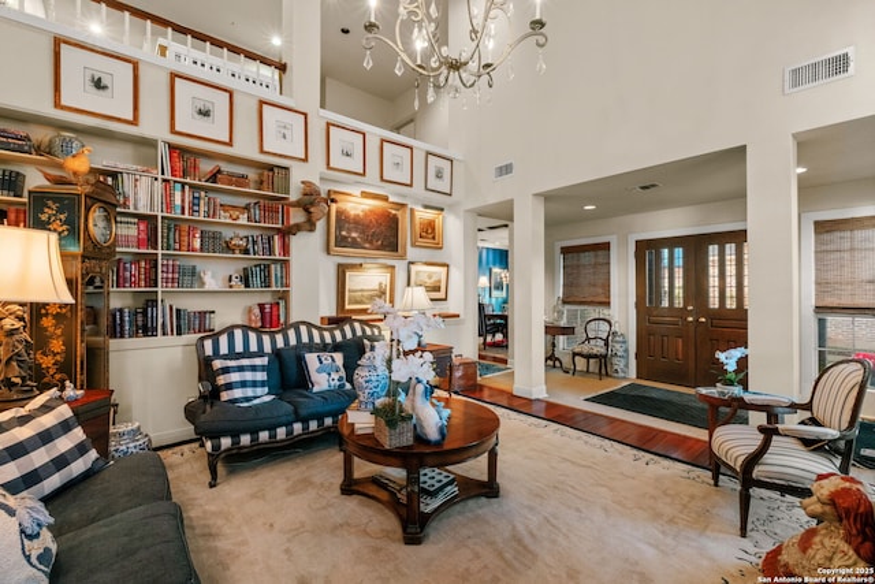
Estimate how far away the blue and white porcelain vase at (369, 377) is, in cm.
261.1
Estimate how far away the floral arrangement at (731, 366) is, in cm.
288.9
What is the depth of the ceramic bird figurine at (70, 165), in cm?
262.1
